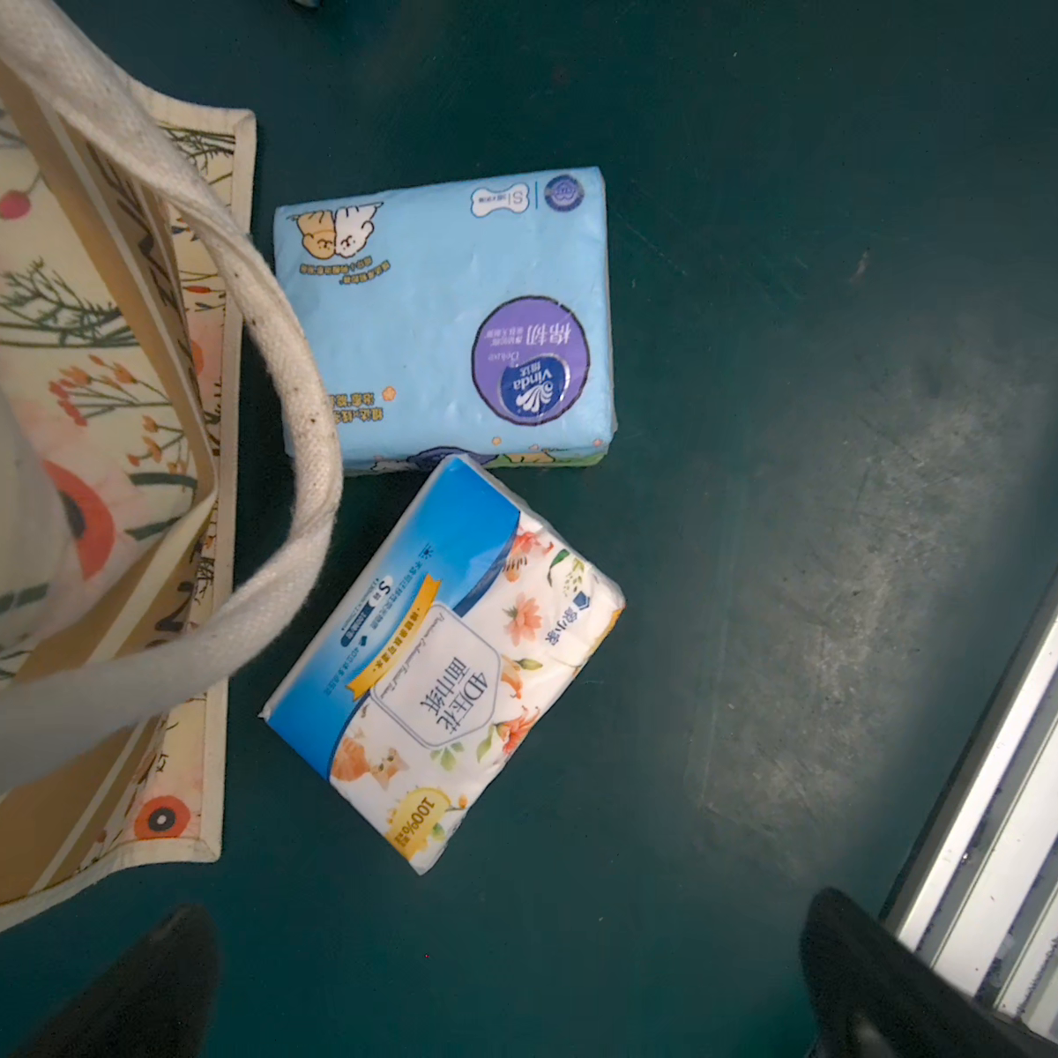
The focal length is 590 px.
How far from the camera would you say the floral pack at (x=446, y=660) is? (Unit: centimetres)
21.9 cm
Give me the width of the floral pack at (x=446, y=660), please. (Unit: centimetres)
8.3 cm
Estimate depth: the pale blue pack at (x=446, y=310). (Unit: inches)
9.2 in
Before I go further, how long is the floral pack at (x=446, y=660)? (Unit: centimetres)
12.4 cm
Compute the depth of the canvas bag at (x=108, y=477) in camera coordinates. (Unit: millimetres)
144 mm
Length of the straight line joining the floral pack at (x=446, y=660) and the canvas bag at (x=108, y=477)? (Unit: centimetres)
11.9 cm
